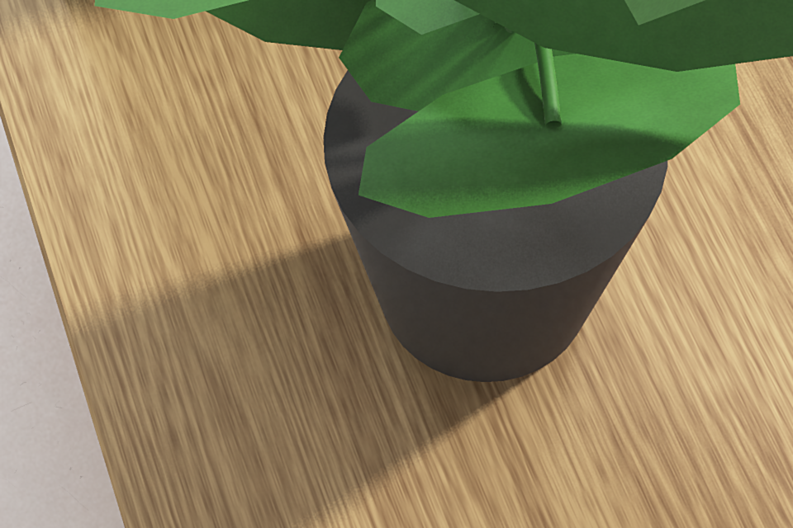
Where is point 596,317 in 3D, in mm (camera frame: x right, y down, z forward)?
(79, 21, 692)

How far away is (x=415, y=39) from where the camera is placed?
53.0cm

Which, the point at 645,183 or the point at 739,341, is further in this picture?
the point at 739,341

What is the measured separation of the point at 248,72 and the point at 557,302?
21.4cm

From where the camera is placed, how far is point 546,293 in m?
0.585

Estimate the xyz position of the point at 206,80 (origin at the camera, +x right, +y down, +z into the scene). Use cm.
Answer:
(-8.1, -7.8, 74.8)

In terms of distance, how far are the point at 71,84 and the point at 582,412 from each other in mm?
260

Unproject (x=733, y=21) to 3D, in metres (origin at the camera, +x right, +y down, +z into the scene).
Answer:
(0.076, -0.055, 0.397)

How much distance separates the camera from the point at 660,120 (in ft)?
1.363

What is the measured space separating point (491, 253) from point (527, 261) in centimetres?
1.2

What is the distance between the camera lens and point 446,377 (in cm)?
67.9

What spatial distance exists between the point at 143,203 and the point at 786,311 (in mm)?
263

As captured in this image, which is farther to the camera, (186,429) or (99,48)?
(99,48)

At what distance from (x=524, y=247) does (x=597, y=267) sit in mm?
25

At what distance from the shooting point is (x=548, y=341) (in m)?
0.644

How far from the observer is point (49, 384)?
1350 millimetres

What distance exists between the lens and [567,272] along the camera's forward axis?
579 mm

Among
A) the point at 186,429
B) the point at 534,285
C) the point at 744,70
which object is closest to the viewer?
the point at 534,285

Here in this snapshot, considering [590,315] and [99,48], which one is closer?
[590,315]

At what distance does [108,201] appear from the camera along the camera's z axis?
0.719 meters

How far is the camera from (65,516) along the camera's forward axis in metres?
1.297

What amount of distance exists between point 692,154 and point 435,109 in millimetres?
322

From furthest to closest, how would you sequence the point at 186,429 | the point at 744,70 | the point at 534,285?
the point at 744,70
the point at 186,429
the point at 534,285
